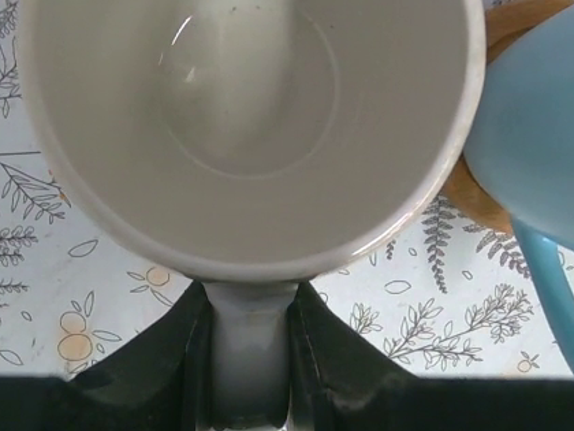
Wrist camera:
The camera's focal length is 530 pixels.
Who's farther from the camera here, the spot at pixel (29, 275) or the spot at pixel (299, 156)? Answer: The spot at pixel (29, 275)
Say the depth of the cream-white cup near (248, 66). Answer: Roughly 14.0 cm
please estimate depth for the spot at pixel (526, 301) Answer: Roughly 22.4 cm
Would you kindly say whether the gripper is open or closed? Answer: Closed on the cup's handle
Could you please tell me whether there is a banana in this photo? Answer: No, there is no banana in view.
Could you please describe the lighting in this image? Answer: Soft and fairly even, with small glossy highlights
